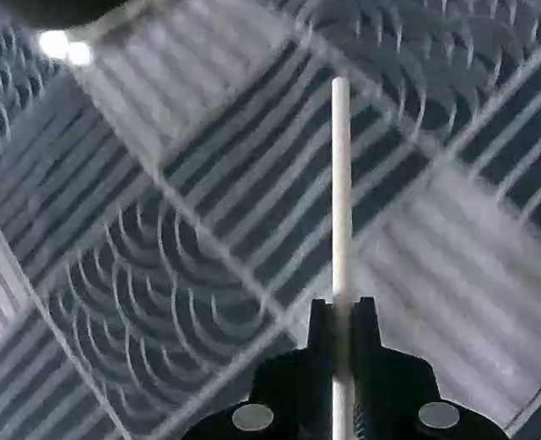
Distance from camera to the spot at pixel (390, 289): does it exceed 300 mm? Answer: No
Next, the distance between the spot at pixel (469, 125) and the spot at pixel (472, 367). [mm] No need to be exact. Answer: 80 mm
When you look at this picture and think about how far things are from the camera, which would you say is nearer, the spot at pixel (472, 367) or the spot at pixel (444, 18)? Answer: The spot at pixel (472, 367)
